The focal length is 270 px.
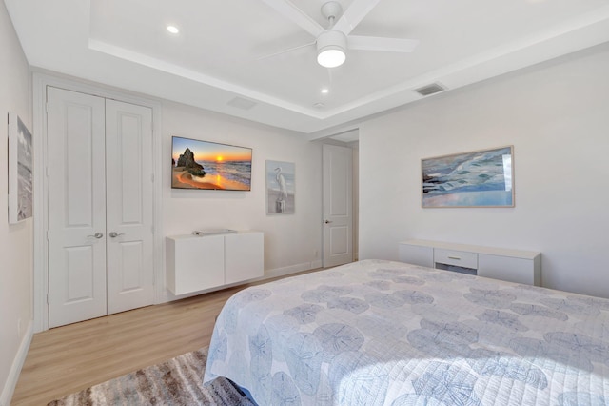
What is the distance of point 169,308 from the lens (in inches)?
123

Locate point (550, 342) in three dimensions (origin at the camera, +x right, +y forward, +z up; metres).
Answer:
(0.99, 1.09, -0.56)

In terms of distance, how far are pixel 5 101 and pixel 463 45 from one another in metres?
3.33

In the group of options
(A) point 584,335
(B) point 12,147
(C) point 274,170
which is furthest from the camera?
(C) point 274,170

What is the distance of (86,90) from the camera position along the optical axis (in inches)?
110

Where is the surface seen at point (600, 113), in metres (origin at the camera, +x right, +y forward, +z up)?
(2.38, 2.17, 0.71)

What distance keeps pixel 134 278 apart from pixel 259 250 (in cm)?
150

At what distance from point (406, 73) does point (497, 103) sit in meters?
0.94

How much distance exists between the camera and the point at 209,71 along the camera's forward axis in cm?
274

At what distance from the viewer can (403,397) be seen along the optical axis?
85 centimetres

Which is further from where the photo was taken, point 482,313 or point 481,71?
point 481,71

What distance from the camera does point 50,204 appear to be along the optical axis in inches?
104

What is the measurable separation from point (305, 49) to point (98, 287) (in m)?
3.15

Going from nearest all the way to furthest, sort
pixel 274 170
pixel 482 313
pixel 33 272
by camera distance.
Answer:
pixel 482 313 → pixel 33 272 → pixel 274 170

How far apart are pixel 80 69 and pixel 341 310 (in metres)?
3.05

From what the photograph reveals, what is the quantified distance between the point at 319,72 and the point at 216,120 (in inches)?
65.9

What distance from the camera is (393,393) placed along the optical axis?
0.87m

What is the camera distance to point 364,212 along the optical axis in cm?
387

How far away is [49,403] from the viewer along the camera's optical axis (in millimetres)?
1636

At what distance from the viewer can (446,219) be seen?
10.0ft

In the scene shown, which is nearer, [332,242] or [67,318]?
[67,318]

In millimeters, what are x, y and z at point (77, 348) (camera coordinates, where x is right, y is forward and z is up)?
(-1906, 2275, -1219)

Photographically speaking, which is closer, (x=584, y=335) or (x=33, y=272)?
(x=584, y=335)
